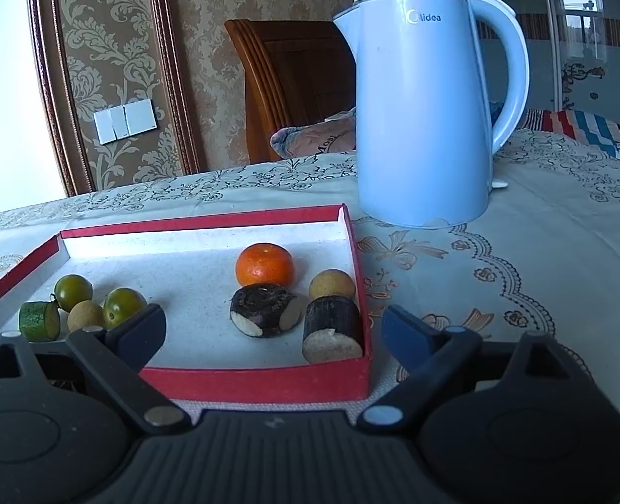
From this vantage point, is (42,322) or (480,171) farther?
(480,171)

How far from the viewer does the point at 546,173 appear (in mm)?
441

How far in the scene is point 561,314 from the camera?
214 millimetres

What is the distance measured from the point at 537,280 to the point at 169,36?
1.08m

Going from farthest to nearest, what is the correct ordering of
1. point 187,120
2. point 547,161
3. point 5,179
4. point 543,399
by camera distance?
point 187,120 → point 5,179 → point 547,161 → point 543,399

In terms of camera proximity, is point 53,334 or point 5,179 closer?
point 53,334

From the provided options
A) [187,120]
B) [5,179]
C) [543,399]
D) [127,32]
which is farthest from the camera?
[187,120]

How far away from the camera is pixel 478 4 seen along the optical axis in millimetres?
283

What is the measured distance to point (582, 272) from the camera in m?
0.25

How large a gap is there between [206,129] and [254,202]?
2.629 feet

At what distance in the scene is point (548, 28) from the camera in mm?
2354

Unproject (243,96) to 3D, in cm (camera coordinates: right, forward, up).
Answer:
(-22.6, 121.4, 54.4)

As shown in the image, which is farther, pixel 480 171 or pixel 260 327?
pixel 480 171

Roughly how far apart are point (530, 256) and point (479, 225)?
0.234 feet

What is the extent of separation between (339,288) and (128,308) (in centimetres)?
14.4

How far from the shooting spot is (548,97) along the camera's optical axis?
2.66 metres

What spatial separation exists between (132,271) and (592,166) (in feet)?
2.09

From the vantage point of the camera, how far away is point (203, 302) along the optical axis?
27.8 cm

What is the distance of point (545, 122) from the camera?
5.580 ft

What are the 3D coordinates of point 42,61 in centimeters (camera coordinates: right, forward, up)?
(-65.1, 65.2, 45.8)

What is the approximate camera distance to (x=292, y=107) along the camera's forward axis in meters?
1.21

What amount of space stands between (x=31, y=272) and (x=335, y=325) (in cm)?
31.6

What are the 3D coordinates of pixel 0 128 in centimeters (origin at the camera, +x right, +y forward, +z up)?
(-77.8, 66.4, 29.6)
